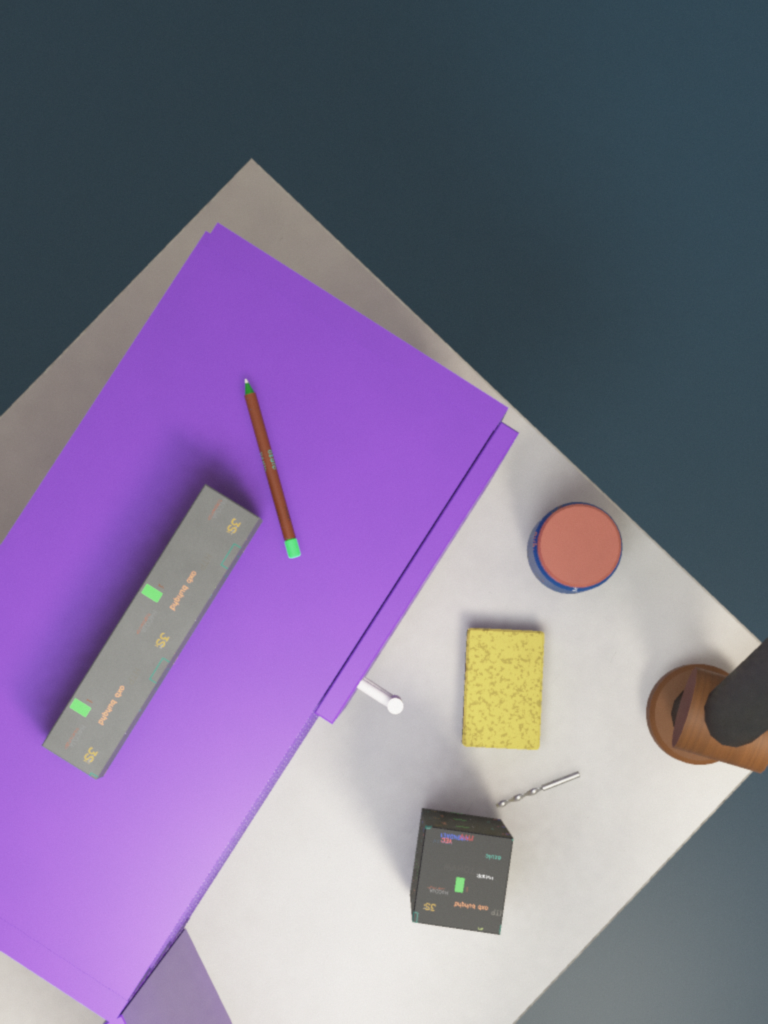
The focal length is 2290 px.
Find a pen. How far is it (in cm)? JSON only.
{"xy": [271, 471], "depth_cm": 147.0}
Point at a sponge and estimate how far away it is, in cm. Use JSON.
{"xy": [503, 689], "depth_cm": 190.4}
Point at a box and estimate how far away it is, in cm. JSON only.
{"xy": [152, 633], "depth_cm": 143.2}
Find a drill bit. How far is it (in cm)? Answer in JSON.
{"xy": [542, 787], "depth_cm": 191.9}
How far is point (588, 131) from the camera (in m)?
2.86
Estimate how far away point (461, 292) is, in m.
2.85
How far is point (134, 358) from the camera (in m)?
1.48
